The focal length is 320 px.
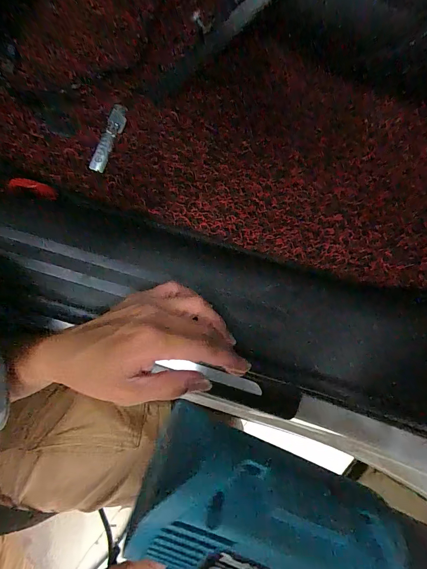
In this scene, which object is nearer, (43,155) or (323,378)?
(323,378)

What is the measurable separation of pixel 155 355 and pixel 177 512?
9.3 centimetres

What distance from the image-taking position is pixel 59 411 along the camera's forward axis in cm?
38.8

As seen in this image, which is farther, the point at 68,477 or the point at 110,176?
the point at 68,477

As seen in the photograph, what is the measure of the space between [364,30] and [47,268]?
35.4 cm

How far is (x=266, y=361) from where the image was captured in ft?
0.91

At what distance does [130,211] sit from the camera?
0.31 m

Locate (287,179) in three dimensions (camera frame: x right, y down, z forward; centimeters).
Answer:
(7.1, -10.1, 31.2)

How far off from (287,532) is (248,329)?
15.2 centimetres

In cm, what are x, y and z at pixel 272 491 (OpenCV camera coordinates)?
(3.0, 10.5, 16.4)

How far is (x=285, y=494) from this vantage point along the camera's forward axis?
0.541 feet

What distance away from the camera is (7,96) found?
0.934 ft

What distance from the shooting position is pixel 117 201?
31.0 centimetres

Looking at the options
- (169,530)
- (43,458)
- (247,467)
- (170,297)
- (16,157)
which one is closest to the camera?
(169,530)

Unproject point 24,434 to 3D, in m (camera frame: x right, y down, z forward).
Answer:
(-0.218, 0.173, 0.372)

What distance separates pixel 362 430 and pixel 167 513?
0.20 metres

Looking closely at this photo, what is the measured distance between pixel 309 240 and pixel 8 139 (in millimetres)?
289

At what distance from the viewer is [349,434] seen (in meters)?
0.28

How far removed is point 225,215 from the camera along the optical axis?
11.97 inches

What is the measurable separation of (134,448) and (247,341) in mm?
204

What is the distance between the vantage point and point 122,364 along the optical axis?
0.21 metres

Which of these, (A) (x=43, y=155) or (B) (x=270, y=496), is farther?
(A) (x=43, y=155)

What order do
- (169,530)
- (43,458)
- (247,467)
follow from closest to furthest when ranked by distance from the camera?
(169,530), (247,467), (43,458)
